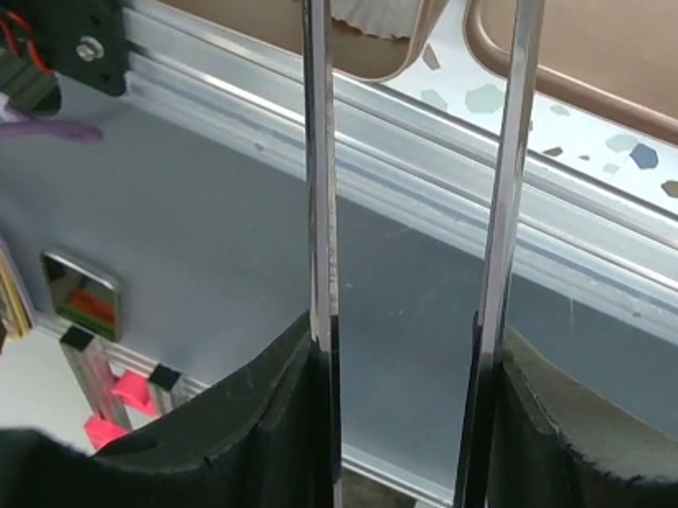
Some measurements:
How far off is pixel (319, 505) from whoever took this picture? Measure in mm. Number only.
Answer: 109
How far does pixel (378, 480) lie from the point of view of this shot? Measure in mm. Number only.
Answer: 779
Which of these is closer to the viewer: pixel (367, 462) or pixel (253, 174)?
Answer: pixel (253, 174)
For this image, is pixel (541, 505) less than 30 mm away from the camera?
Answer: No.
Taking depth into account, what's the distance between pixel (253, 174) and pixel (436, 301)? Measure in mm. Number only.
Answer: 146
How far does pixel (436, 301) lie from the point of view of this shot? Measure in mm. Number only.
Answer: 435
